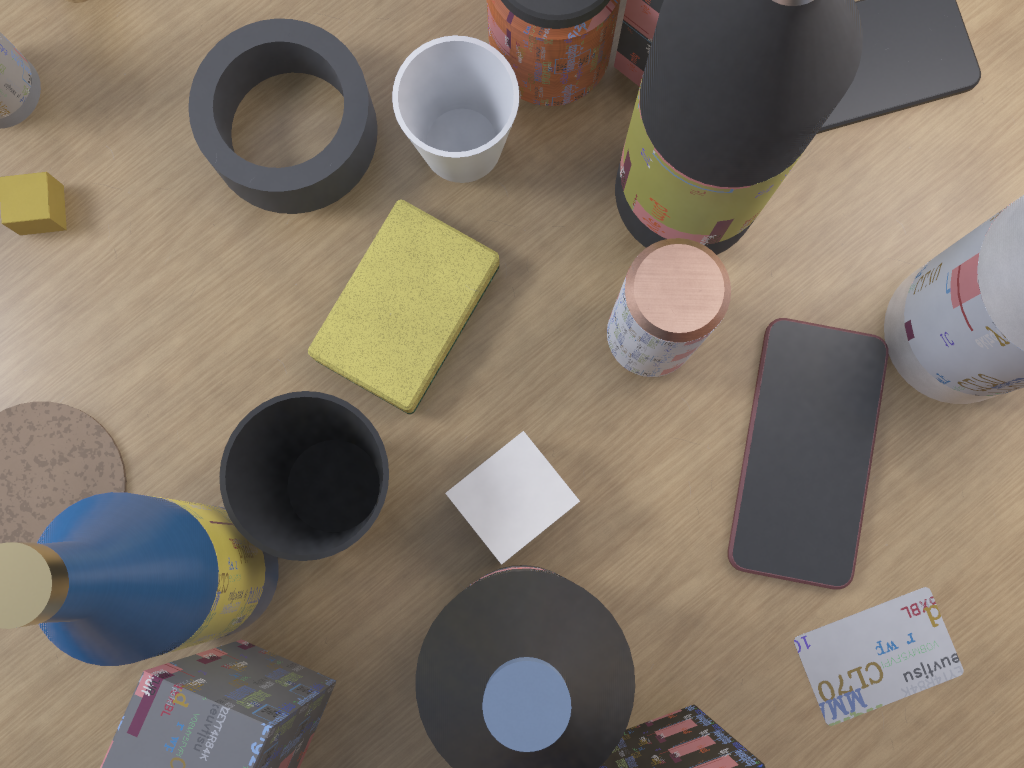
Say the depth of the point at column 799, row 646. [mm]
731 millimetres

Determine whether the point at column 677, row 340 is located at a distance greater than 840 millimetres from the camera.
no

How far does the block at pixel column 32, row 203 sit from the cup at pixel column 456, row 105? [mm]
258 millimetres

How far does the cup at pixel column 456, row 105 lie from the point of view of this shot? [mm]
767 millimetres

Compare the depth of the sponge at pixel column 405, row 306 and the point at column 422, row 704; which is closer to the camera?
the point at column 422, row 704

